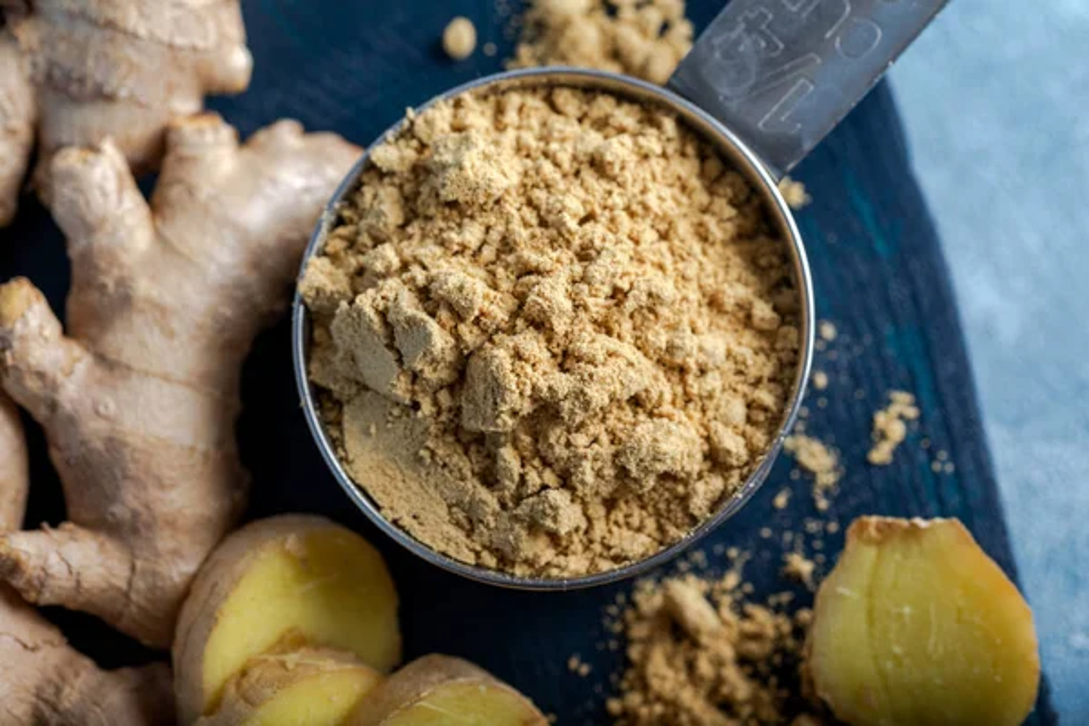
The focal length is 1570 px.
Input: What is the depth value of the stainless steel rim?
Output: 0.179 m.
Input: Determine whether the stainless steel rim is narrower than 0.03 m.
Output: No.
